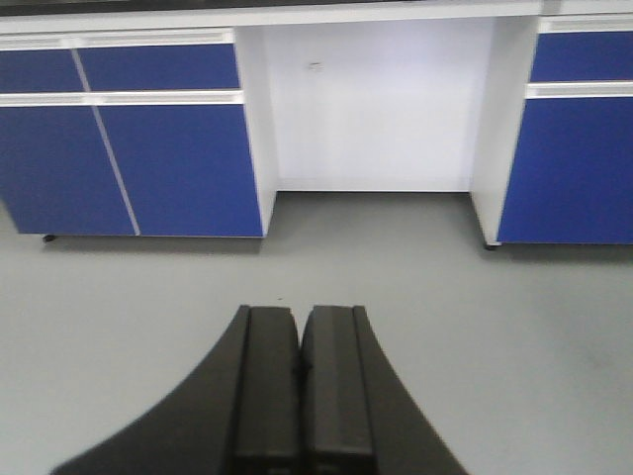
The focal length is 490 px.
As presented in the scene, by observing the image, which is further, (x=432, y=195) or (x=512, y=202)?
(x=432, y=195)

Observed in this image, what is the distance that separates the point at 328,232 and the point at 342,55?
0.55 meters

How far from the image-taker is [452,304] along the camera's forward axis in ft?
4.25

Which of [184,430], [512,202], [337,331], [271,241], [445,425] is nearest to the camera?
[184,430]

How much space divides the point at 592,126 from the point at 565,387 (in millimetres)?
591

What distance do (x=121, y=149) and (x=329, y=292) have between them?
2.260 feet

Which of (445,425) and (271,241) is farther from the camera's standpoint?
(271,241)

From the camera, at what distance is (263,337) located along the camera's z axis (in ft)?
0.36

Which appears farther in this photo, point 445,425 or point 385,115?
point 385,115

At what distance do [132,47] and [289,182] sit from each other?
66.0 cm

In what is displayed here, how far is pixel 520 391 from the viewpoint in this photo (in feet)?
3.54

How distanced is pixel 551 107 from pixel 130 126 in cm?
101.8

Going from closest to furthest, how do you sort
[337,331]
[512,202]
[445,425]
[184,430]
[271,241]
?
[184,430] < [337,331] < [445,425] < [512,202] < [271,241]

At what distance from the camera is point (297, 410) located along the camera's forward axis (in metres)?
0.09

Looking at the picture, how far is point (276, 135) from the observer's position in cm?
152.7

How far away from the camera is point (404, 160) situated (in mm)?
1532

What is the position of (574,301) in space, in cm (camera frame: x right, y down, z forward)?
(69.7, 22.2, 127.7)

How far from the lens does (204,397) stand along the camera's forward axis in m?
0.09

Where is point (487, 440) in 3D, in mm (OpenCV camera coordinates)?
(369, 457, 999)

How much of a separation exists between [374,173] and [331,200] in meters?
0.22

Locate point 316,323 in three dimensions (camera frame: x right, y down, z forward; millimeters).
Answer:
(2, 24, 111)

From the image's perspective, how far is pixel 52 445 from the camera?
1.05 metres

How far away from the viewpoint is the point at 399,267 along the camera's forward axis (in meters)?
1.43
